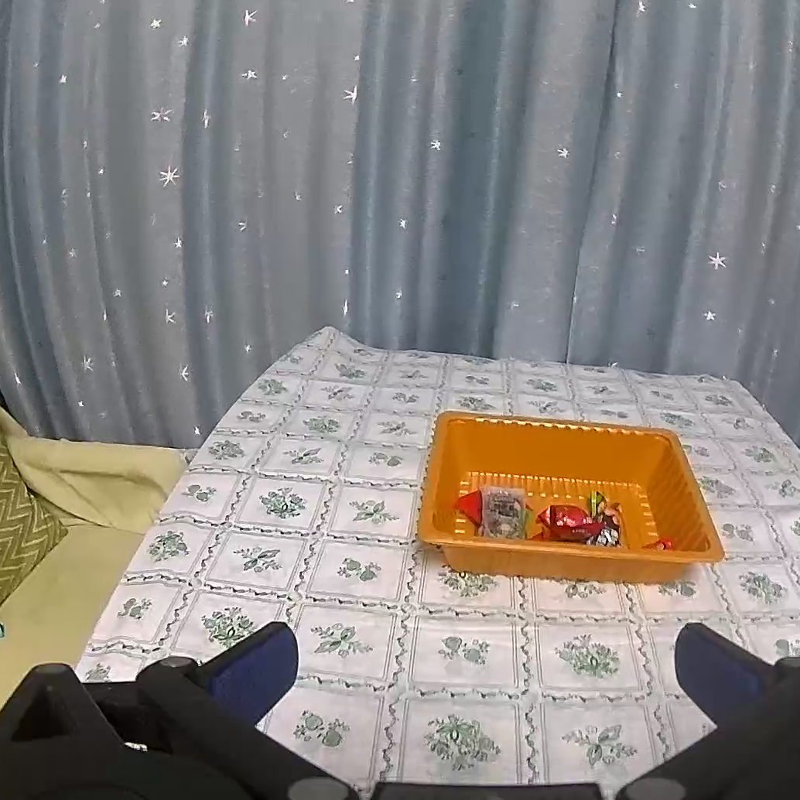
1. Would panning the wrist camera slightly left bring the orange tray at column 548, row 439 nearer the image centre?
no
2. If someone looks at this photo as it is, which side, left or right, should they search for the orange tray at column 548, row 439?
right
